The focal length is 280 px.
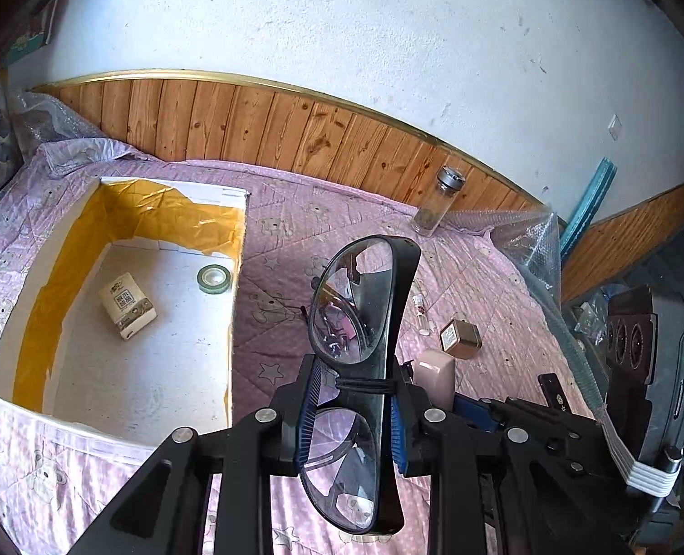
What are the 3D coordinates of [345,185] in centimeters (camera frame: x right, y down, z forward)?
(0.7, -23.8, 69.6)

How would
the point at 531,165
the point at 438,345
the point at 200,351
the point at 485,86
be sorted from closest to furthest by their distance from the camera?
the point at 200,351 < the point at 438,345 < the point at 485,86 < the point at 531,165

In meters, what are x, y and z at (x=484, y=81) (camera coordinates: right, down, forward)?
(0.352, -0.503, 0.509)

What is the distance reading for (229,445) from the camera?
6.1cm

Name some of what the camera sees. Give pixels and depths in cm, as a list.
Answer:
- open white cardboard box (184,338): 28.7 cm

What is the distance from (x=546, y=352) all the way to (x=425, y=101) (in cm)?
68.4

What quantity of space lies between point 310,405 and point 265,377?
230 millimetres

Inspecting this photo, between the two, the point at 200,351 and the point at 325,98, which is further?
the point at 325,98

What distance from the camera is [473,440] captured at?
0.062 metres

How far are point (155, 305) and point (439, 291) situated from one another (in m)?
0.497

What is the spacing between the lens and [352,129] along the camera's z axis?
0.589m

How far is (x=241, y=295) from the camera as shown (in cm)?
36.5

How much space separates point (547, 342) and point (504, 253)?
34.7 centimetres

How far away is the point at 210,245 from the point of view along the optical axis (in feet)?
1.234

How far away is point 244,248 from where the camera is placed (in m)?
0.434

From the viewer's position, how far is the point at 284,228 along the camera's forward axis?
50.8 cm

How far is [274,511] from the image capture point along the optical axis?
188 millimetres

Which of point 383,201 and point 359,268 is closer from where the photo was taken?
point 359,268
